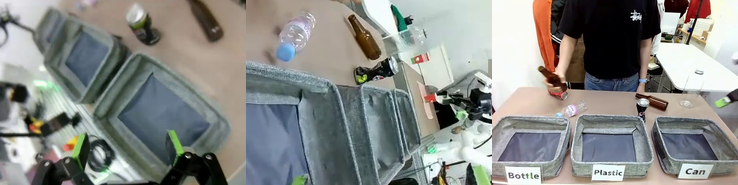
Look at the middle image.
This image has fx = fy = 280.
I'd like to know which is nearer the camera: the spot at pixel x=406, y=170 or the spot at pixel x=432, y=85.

The nearer one is the spot at pixel x=406, y=170.

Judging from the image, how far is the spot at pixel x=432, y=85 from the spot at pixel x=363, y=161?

Roughly 2.47 m.

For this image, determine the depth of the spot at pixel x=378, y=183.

Looks like 0.53 m.

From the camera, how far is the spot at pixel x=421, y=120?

Maybe 2.17 m.

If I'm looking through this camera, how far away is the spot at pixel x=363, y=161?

Close to 0.54 m.

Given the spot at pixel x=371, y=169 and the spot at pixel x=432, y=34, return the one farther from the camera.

The spot at pixel x=432, y=34 is deeper.

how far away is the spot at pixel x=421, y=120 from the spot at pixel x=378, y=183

It's about 1.68 m.

